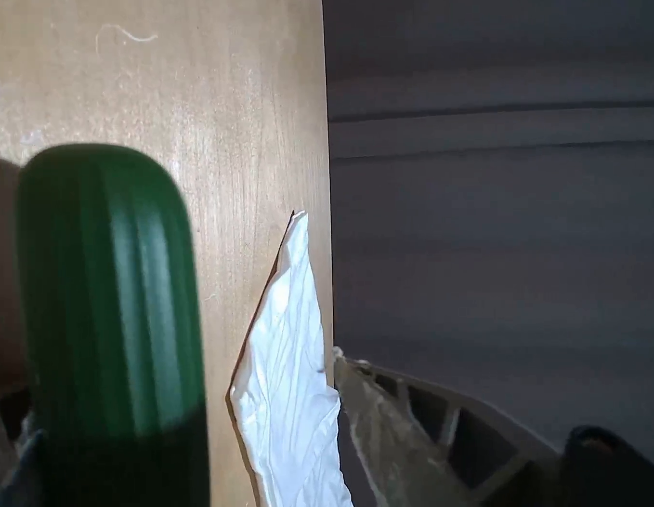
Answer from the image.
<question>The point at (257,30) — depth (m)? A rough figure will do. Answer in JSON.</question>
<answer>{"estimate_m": 0.25}</answer>
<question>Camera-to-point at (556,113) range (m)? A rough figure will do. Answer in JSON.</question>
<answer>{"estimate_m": 0.94}</answer>
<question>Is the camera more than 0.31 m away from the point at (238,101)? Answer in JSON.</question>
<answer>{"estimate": false}</answer>
